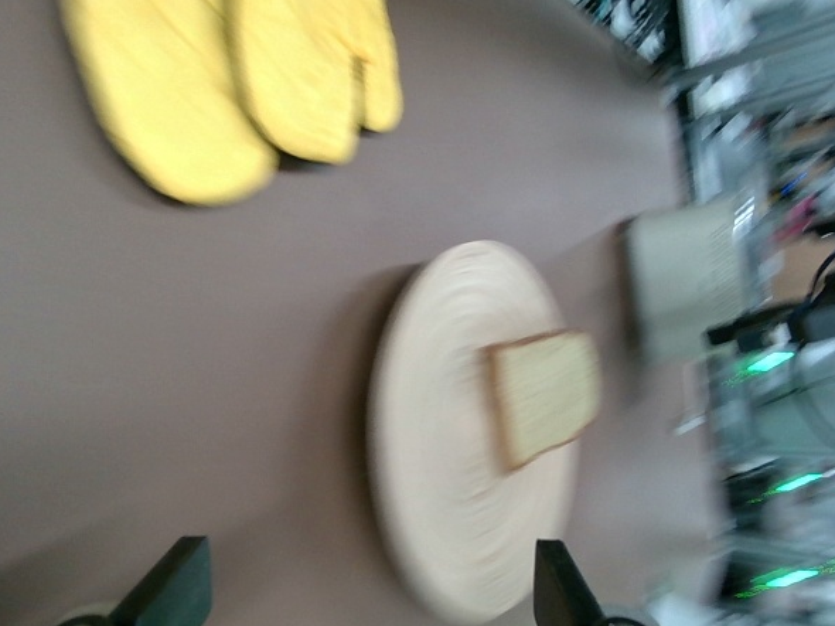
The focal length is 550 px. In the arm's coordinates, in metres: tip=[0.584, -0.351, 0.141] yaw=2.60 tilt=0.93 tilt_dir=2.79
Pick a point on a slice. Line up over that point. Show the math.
Slice: pixel (544, 376)
Spot straight below the gripper: (132, 495)
Offset right in the picture: about 0.340 m
Offset up in the picture: about 0.052 m
Picture right, in the arm's axes = (cos(yaw), sin(yaw)) = (cos(2.60), sin(2.60)) = (-0.857, 0.516)
Picture up, in the arm's axes = (-sin(yaw), cos(yaw)) = (-0.516, -0.857)
Move = offset right * picture right + offset up * picture up = 0.340 * (-0.857, 0.516) + 0.052 * (-0.516, -0.857) = (-0.318, 0.131) m
New position = tip + move = (0.584, -0.351) + (-0.318, 0.131) = (0.266, -0.220) m
Length of the move = sqrt((-0.318)^2 + 0.131^2) = 0.344 m
Lined up already (within 0.02 m)? 0.344 >= 0.02, so no
